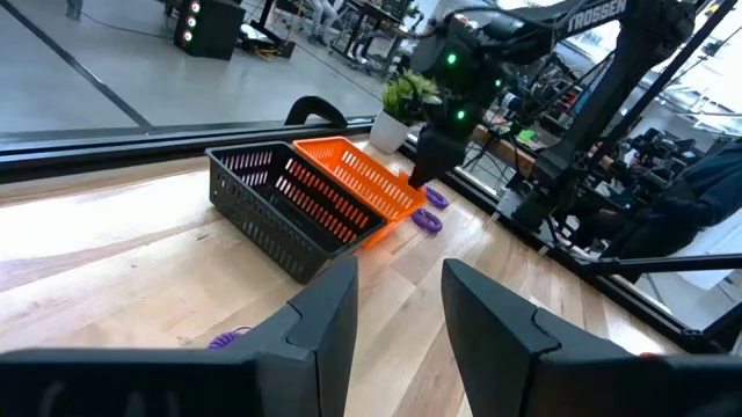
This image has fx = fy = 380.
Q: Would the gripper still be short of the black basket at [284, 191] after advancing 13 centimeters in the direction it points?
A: Yes.
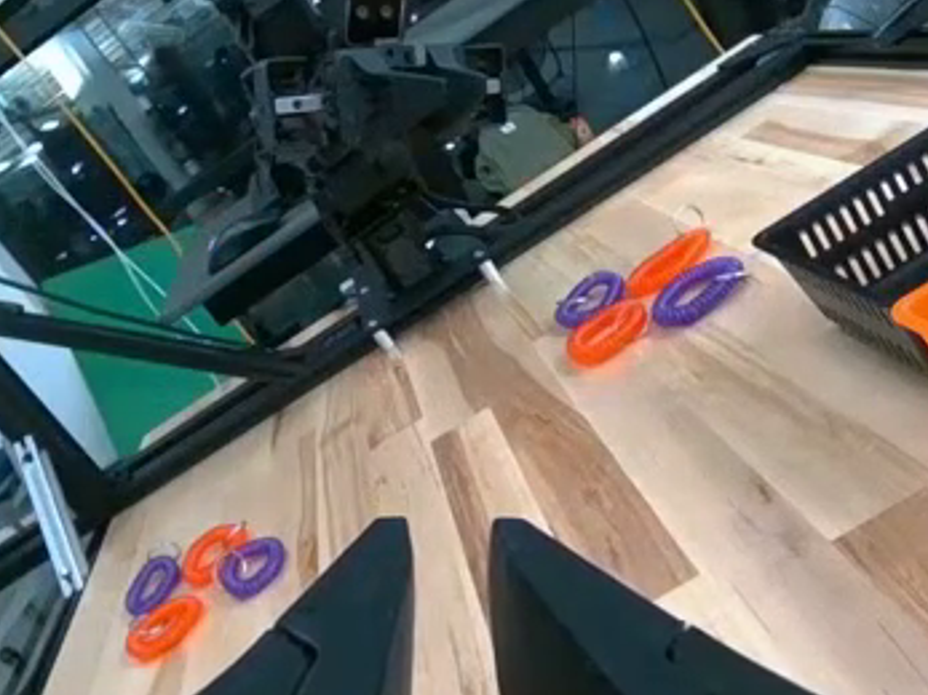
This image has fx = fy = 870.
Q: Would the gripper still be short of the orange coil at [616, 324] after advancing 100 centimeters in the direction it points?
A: No.
